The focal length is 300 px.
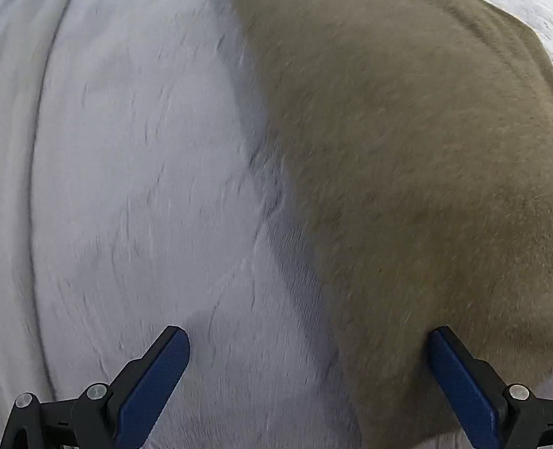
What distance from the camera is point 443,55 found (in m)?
0.12

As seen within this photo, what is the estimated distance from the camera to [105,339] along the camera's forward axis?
0.350 feet

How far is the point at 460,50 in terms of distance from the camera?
12.7cm

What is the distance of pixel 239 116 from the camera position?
131 mm

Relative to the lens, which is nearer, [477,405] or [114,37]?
[477,405]

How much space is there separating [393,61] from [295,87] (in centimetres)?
5.1

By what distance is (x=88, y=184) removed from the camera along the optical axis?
4.93 inches

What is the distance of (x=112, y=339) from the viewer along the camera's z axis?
107mm

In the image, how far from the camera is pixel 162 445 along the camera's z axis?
93 mm

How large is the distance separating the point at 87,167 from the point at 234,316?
0.343 ft

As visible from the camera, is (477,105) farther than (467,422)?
Yes

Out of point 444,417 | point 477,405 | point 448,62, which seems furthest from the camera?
point 448,62

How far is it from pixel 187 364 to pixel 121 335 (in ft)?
0.10

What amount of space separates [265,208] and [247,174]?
1.7 centimetres

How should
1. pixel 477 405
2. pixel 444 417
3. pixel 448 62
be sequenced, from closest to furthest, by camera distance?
1. pixel 477 405
2. pixel 444 417
3. pixel 448 62

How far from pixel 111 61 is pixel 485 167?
0.701 feet

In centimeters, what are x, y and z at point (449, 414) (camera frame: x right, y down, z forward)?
(6.8, 7.6, 8.6)

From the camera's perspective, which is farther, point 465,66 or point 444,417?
point 465,66

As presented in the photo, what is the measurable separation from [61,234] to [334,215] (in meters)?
0.13

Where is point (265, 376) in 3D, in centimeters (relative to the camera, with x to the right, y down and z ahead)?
(-0.5, 5.7, 10.2)

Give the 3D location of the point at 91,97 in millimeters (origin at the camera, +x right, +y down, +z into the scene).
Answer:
(-110, -76, 140)

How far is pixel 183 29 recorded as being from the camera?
0.487 ft

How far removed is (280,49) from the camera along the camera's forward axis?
0.12m
